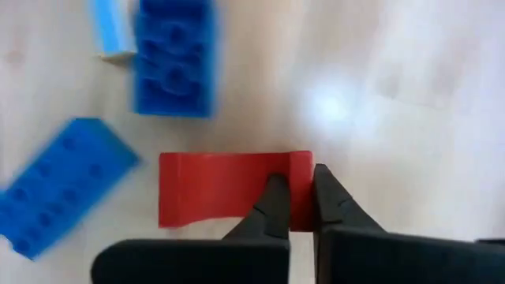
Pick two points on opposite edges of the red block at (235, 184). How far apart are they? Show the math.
Actual size ≈ 2.6 cm
Opposite edges: (235, 216), (236, 153)
Apparent size = √((236 - 235)² + (216 - 153)²) = 63 px
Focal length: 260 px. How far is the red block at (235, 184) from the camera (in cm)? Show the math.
Depth = focal length · actual size / apparent size = 260 · 2.6 / 63 = 10.7 cm
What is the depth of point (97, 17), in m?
0.102
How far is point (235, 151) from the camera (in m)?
0.131
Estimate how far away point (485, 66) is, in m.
0.128
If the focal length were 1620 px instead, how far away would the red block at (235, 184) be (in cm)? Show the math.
Depth = focal length · actual size / apparent size = 1620 · 2.6 / 63 = 66.9 cm
